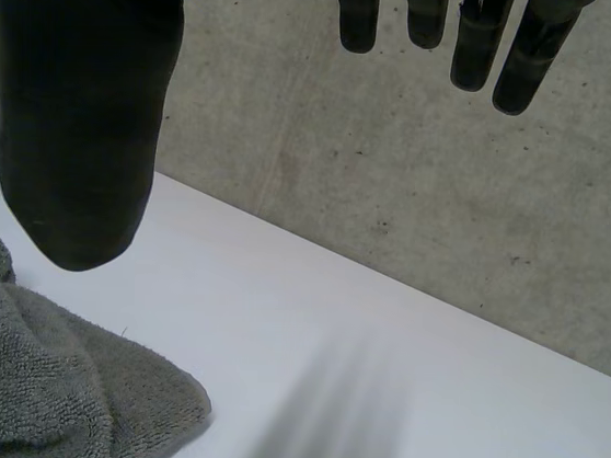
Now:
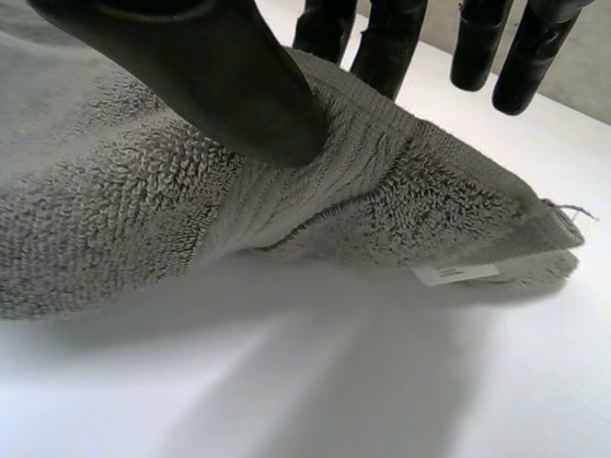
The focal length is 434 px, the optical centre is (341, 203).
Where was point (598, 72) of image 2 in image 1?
[461, 269]
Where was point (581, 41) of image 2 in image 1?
[443, 241]
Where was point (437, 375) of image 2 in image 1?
out of view
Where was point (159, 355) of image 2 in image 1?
out of view
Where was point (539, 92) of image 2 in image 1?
[411, 286]
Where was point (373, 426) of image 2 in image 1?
out of view
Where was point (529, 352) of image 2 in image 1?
out of view
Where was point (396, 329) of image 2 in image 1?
out of view
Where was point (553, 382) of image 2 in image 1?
out of view
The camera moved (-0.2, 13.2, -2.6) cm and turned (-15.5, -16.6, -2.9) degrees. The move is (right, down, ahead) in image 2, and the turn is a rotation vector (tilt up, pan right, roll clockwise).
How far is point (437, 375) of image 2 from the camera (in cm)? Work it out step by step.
Match in image 1: out of view, so can't triangulate
Estimated depth ≈ 24.7 cm
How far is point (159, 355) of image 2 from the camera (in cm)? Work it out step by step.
Match in image 1: out of view, so can't triangulate
Estimated depth ≈ 22.9 cm
